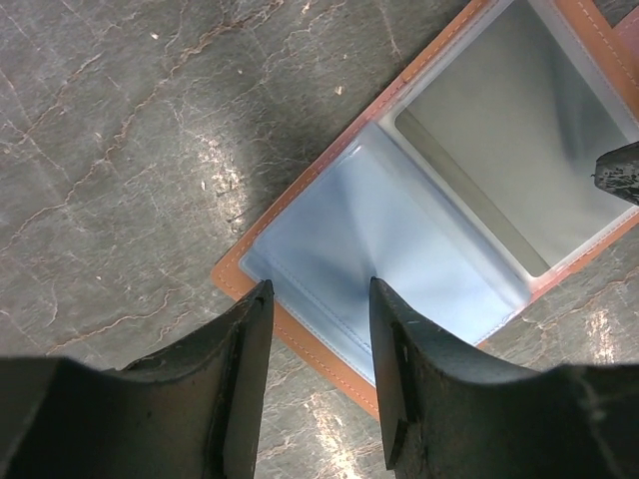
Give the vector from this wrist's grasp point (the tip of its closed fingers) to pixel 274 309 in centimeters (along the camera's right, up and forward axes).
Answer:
(-1.8, -0.8, 0.5)

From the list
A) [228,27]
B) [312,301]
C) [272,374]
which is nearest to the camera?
[228,27]

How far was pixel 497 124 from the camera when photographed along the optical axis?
0.140 metres

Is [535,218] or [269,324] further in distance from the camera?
[535,218]

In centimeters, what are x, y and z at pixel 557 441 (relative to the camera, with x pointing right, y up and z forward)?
(2.1, -1.8, 3.4)

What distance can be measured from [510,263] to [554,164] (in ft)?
0.134

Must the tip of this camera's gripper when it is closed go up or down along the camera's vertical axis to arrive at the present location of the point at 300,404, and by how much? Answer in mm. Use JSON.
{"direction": "down", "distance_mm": 55}

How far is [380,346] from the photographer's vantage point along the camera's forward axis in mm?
111

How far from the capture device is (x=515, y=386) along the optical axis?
0.041 meters

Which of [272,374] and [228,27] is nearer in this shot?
[228,27]

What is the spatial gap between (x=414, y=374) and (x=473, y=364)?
0.036 feet

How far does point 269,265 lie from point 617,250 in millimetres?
141

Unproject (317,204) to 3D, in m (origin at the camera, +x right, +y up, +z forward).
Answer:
(-0.003, 0.013, 0.134)

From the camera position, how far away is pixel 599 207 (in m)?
0.147

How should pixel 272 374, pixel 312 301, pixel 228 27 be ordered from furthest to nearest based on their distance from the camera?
pixel 272 374 → pixel 312 301 → pixel 228 27

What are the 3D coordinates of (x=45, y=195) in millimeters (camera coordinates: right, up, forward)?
(-103, 17, 142)

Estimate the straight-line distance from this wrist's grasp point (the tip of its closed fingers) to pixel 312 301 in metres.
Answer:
0.005

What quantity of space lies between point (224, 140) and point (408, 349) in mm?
97

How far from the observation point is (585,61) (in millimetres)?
134

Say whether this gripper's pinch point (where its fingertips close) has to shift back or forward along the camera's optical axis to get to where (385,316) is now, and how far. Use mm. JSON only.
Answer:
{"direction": "back", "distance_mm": 41}

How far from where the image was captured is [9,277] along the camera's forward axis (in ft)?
0.500

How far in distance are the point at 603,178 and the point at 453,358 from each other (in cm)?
9.3

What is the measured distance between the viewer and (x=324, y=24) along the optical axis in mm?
128

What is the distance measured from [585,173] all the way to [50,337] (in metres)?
0.222

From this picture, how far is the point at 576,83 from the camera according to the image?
136 mm

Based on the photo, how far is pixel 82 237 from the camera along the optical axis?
148 mm

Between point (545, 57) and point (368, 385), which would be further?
point (368, 385)
